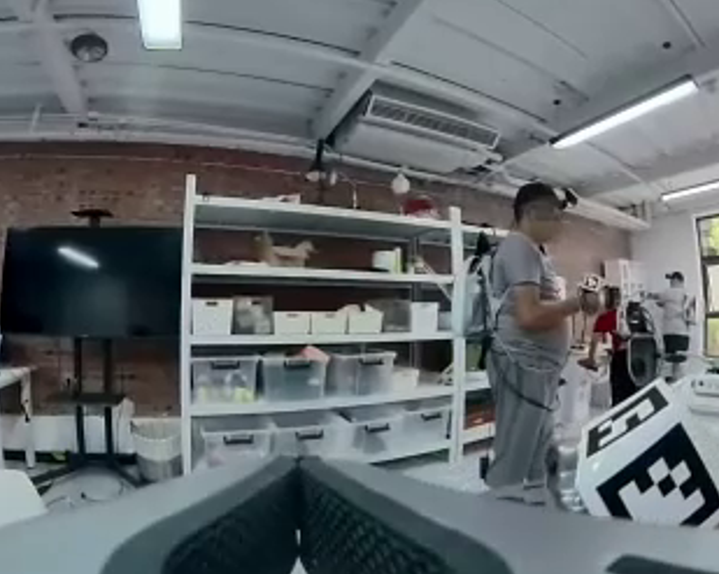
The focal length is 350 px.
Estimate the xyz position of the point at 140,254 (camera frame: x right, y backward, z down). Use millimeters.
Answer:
(-1344, -1899, -209)

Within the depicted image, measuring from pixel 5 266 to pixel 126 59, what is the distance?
1608 mm

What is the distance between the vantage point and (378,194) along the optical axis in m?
3.22

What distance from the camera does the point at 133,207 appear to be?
7.410 feet

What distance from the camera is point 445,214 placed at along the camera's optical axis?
353.3cm

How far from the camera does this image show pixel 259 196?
8.961 feet

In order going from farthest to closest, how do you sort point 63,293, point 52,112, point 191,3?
1. point 52,112
2. point 63,293
3. point 191,3

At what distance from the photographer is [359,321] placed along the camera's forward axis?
2.33 metres

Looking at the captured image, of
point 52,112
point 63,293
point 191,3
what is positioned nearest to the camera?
point 191,3

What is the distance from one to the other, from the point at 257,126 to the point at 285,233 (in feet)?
3.49

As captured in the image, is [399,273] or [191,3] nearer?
[191,3]

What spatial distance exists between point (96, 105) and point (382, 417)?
130.70 inches

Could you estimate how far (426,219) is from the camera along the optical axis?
2.64m

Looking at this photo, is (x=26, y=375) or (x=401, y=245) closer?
(x=26, y=375)

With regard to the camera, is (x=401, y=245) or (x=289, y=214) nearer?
(x=289, y=214)

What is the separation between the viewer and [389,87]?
96.80 inches

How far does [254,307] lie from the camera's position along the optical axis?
2050mm

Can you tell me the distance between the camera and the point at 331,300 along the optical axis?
2.86 meters

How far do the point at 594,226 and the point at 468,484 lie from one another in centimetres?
442.4

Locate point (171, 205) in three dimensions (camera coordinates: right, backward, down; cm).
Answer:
(-142.4, -239.5, -63.9)

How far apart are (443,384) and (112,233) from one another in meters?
2.59

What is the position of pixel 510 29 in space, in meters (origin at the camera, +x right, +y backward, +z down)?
(1.000, -1.886, -1.588)

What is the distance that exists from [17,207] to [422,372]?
358.0 cm
